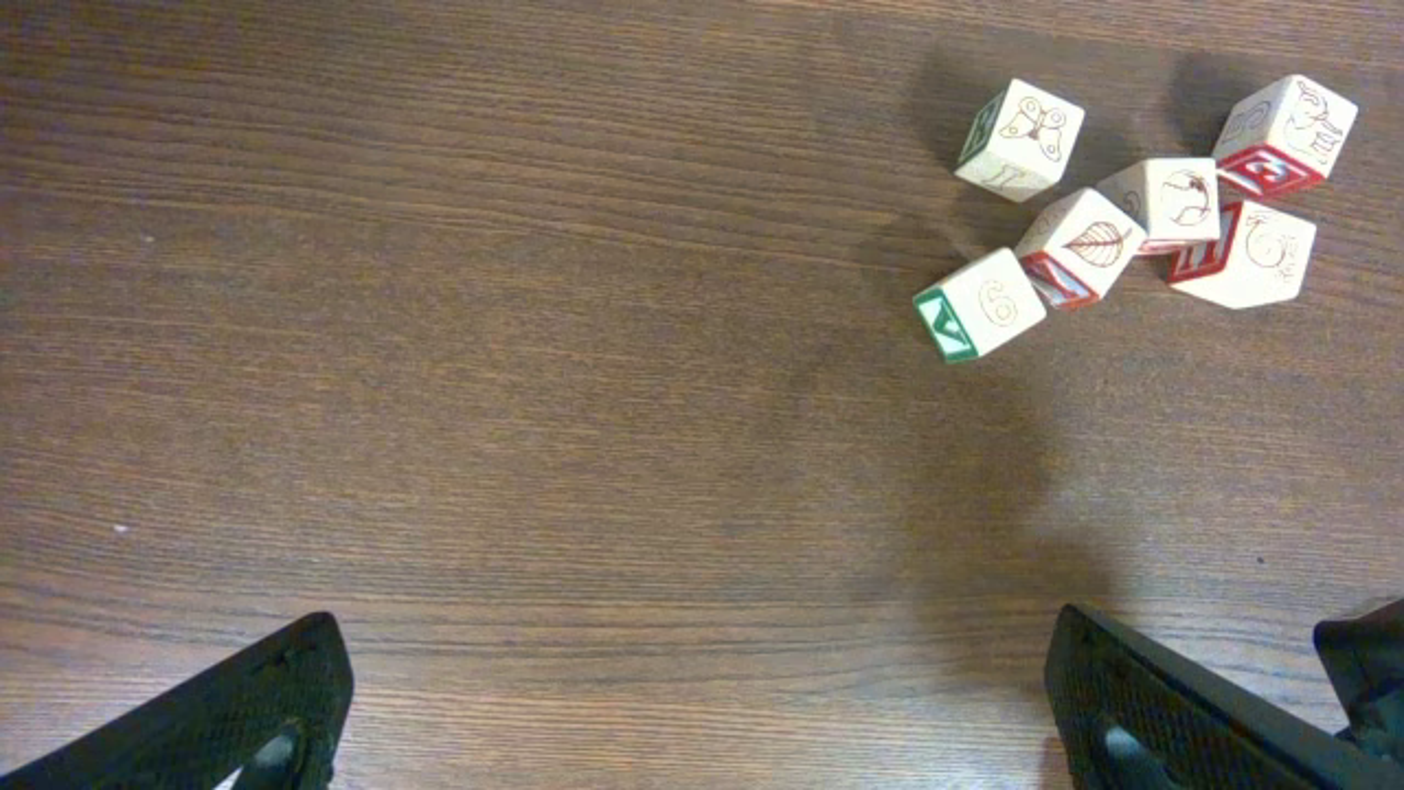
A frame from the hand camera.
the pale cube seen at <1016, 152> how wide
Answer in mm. 37
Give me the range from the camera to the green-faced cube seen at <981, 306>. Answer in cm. 25.6
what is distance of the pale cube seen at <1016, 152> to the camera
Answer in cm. 25.9
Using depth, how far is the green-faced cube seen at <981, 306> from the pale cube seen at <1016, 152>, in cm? 5.8
